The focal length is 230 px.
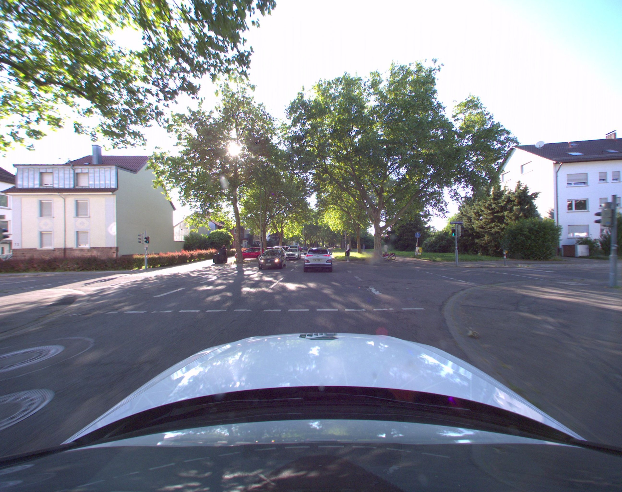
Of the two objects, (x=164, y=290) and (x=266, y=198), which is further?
(x=266, y=198)

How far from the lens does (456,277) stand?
11.5m

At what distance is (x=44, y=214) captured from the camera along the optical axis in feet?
75.0

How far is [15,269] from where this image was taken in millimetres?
19423

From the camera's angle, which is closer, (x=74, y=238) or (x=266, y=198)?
(x=74, y=238)

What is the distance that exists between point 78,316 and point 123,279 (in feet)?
29.8

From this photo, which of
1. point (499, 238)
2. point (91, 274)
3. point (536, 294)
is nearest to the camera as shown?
point (536, 294)

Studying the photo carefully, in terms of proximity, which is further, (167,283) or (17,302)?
(167,283)

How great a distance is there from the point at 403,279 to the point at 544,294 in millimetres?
4790

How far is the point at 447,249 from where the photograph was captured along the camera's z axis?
40085mm

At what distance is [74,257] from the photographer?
19628 millimetres

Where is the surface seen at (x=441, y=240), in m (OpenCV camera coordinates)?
(22.53, -0.66, 41.51)

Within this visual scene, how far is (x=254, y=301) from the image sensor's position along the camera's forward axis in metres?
6.85

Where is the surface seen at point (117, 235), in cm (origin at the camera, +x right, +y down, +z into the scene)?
(-1971, -90, 2322)

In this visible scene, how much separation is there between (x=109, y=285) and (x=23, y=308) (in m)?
4.72

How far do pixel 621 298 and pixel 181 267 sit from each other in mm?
25588

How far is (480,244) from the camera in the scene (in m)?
29.4

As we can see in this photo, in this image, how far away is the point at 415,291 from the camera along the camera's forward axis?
26.3 feet

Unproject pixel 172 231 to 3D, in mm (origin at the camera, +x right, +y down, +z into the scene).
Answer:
(-20152, -1788, 32798)

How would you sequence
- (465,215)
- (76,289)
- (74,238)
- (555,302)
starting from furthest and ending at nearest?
(465,215) > (74,238) > (76,289) > (555,302)

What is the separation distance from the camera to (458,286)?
889 centimetres

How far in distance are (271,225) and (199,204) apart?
2241cm

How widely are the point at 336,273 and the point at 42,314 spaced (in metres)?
11.1
